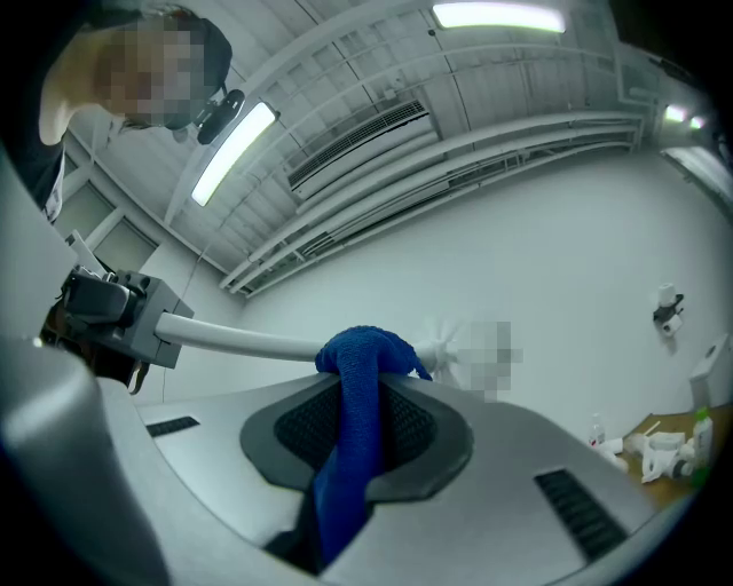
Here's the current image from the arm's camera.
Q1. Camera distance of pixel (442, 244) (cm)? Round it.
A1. 119 centimetres

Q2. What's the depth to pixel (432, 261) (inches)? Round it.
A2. 46 inches

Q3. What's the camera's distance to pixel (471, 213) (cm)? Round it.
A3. 120 centimetres

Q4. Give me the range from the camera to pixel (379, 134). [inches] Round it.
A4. 40 inches

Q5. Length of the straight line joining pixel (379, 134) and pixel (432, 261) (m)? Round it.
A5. 1.02 metres

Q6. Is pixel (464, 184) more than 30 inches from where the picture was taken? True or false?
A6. true

